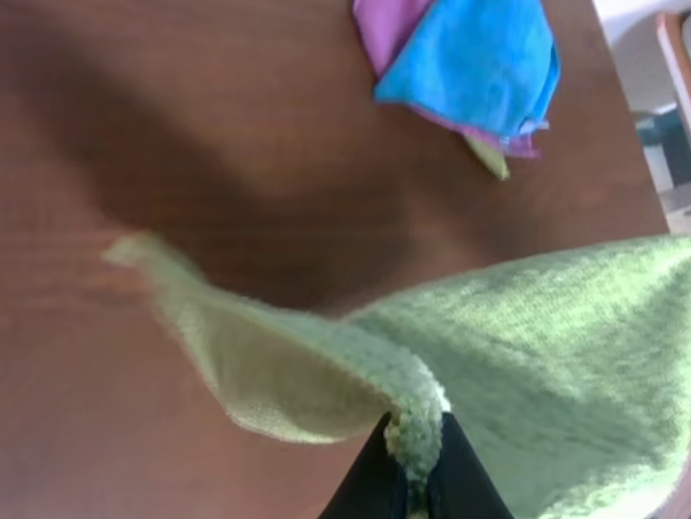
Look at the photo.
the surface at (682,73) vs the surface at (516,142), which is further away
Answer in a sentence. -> The surface at (682,73) is deeper.
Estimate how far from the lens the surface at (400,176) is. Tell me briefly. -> Maybe 495 mm.
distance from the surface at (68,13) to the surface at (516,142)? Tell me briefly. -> 444 mm or so.
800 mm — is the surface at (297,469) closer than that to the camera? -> Yes.
